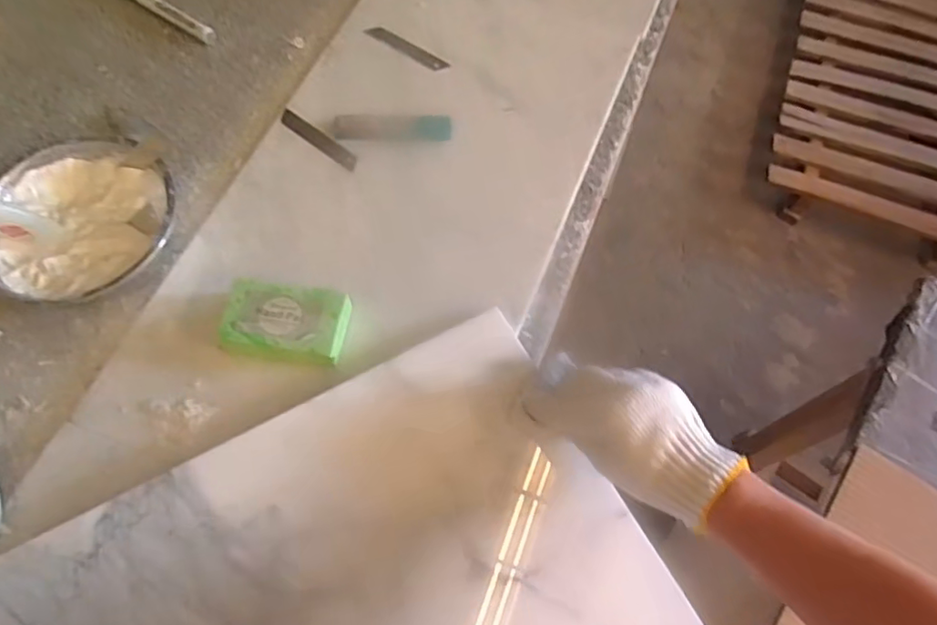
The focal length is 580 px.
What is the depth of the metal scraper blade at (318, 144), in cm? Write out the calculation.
Edge pixels: (282, 113), (355, 165)
Actual size ≈ 8.7 cm
Size in the image = √((355 - 282)² + (165 - 113)²) = 90 px
Distance = focal length × actual size / size in the image = 580 × 8.7 / 90 = 56.1 cm
